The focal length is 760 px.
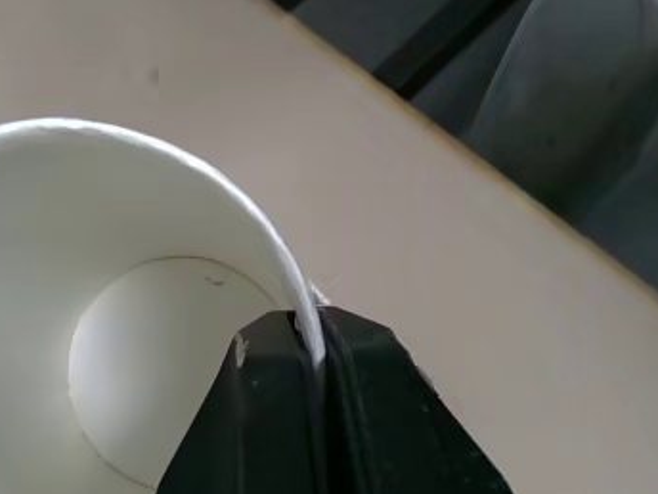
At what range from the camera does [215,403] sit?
0.070 m

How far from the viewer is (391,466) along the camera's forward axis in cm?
6.4

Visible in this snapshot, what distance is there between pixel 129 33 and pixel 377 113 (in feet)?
0.332

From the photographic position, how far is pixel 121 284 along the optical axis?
0.142 metres

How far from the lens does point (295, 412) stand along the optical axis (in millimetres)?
69

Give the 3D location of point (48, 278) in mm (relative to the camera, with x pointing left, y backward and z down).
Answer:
(49, -127, 5)

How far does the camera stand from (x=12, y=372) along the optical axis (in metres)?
0.126

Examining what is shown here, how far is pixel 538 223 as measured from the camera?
241mm

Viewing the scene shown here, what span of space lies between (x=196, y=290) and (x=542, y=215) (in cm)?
13.7

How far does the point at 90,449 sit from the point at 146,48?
18.4cm

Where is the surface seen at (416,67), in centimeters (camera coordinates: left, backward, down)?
(-10.3, -95.4, -21.8)

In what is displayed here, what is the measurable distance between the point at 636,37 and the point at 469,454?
38.9cm

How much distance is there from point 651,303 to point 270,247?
0.554ft

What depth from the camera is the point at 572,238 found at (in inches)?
9.38

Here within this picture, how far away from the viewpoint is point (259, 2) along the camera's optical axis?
282 millimetres

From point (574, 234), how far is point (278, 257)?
0.562ft

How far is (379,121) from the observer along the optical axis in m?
0.263

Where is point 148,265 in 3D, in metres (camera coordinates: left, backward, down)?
(0.034, -0.141, 0.003)
